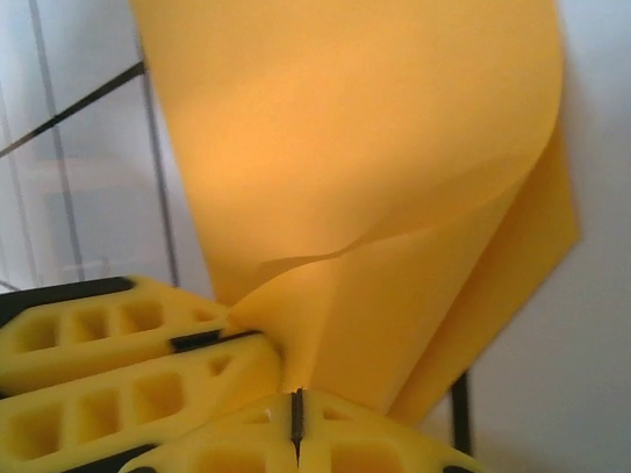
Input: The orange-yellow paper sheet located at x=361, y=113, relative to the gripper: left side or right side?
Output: Right.
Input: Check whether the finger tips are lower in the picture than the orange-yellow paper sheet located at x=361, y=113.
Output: Yes.
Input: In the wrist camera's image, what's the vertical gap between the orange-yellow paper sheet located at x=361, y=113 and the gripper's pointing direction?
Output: Up: 6cm.
